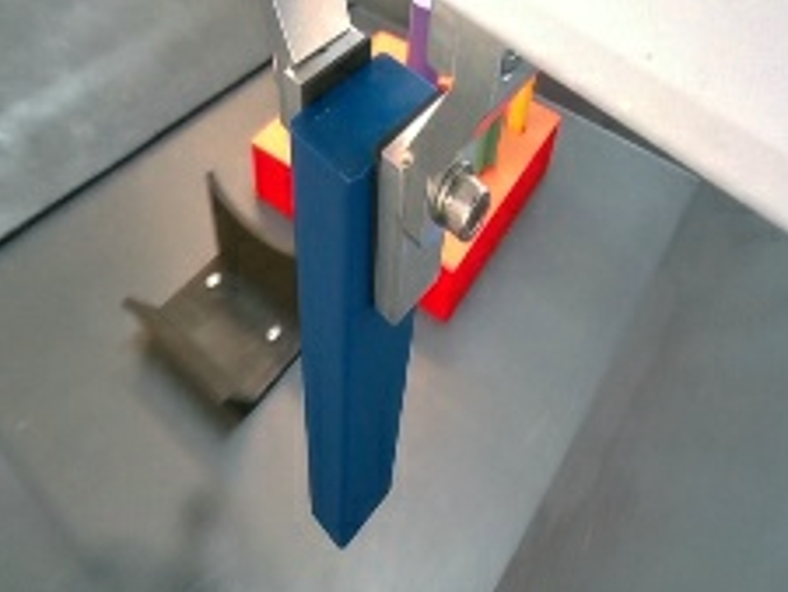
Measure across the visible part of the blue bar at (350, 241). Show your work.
Physical size ~ 14.4 cm
Edges: (325, 526), (366, 68)
Size in the image = sqrt((366 - 325)**2 + (526 - 68)**2) = 460 px
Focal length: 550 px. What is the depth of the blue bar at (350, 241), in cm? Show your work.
Depth = focal length * physical size / size in the image = 550 * 14.4 / 460 = 17.2 cm
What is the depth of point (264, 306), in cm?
48.2
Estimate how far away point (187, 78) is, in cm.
64.0
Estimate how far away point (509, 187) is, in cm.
50.6
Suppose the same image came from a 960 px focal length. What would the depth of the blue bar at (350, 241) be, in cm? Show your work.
Depth = focal length * physical size / size in the image = 960 * 14.4 / 460 = 30.1 cm
